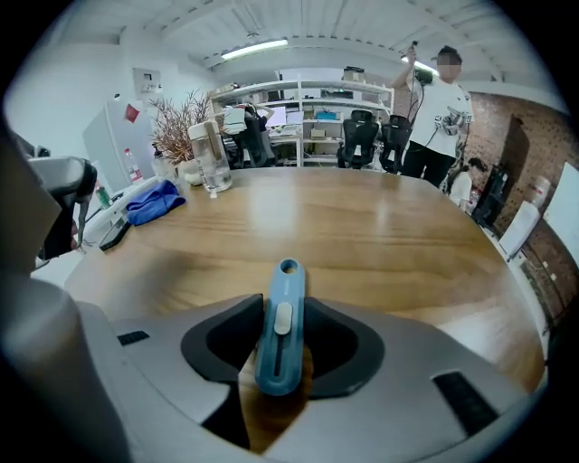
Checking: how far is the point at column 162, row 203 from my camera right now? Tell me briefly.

Looks like 25.3 centimeters.

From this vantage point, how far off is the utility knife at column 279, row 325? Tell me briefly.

It's roughly 9.0 centimeters from the lens.

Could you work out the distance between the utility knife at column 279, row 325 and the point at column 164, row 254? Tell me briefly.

Close to 19.2 centimeters.

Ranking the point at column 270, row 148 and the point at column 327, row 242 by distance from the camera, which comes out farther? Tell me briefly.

The point at column 270, row 148 is the more distant one.

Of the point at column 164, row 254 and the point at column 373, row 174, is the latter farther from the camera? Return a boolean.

true

